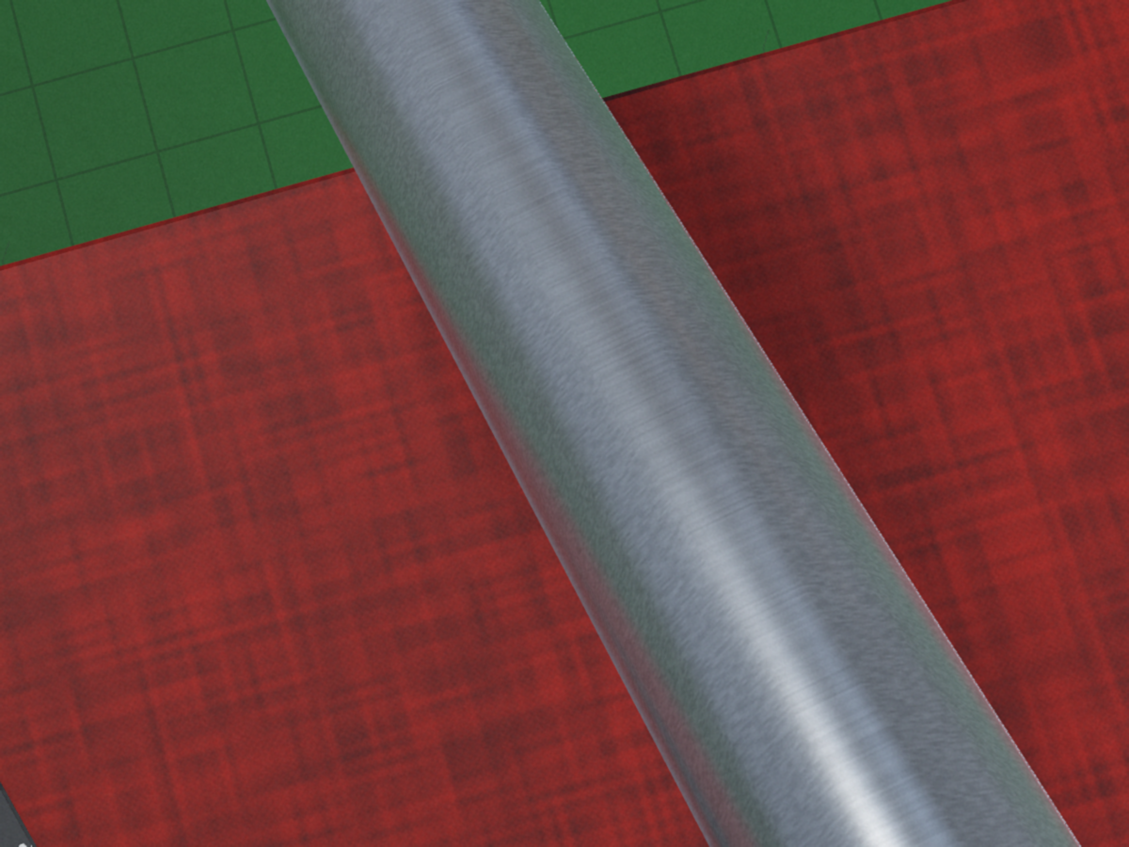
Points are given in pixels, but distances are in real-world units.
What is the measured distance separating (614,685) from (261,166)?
0.772 m

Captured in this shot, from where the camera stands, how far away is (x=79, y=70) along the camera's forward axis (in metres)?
1.564

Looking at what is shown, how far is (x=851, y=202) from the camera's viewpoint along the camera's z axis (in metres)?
0.841

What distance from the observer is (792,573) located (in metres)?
0.482

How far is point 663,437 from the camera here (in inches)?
20.00

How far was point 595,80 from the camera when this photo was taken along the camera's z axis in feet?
5.089

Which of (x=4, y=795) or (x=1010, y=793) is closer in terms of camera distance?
(x=1010, y=793)

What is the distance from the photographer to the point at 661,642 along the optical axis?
48.9cm

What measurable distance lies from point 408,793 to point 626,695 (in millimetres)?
56

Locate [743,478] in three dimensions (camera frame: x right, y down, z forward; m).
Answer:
(0.026, 0.008, 0.498)

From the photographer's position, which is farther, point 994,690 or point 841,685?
point 994,690

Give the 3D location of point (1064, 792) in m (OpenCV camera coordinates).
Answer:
(0.117, 0.086, 0.799)

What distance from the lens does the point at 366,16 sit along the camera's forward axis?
60.6 cm

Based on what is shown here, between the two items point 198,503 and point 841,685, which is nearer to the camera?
point 841,685

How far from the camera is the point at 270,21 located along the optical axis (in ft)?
5.139

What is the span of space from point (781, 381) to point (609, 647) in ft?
0.176

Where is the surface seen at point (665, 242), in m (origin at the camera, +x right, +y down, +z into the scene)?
(0.016, -0.029, 0.548)

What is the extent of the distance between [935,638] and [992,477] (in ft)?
1.131

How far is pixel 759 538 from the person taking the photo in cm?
48.8

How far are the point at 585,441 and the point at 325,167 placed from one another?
1.041 m

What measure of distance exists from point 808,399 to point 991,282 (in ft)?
0.176
